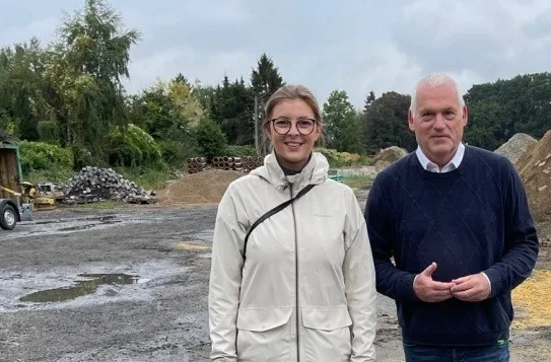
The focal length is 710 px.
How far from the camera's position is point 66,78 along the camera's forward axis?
39.2 m

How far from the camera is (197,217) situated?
2087 centimetres

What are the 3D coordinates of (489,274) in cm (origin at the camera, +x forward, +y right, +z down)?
(252, 77, 34)

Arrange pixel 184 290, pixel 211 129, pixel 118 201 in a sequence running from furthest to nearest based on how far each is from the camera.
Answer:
pixel 211 129 > pixel 118 201 > pixel 184 290

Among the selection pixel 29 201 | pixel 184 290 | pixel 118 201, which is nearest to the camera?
pixel 184 290

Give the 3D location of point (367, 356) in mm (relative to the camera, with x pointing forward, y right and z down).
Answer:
(2588, 339, 645)

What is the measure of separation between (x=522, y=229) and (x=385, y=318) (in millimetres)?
4917

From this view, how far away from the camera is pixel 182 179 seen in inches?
1182

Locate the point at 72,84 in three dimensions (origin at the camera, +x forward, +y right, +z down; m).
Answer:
(38.97, -11.06, -5.25)

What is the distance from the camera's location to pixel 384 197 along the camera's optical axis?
2724 mm

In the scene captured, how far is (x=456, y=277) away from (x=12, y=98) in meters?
42.0

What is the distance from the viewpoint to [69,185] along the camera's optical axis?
30.6 meters

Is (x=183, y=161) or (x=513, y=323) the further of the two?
(x=183, y=161)

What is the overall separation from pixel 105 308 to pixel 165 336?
5.78 feet

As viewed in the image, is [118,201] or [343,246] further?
[118,201]

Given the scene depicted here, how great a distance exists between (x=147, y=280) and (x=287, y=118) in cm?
819

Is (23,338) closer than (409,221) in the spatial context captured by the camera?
No

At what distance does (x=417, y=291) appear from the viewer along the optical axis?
2.54 meters

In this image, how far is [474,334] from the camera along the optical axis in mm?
2581

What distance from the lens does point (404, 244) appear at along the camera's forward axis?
2.67 metres

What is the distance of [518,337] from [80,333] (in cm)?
429

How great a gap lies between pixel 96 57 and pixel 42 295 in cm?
3251

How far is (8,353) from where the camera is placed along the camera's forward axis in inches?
257
